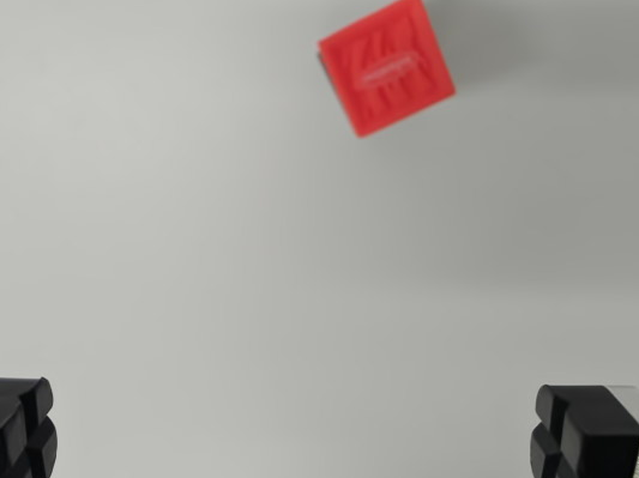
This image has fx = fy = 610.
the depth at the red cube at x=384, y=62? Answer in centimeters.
30.9 cm

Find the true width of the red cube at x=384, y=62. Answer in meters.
0.056 m

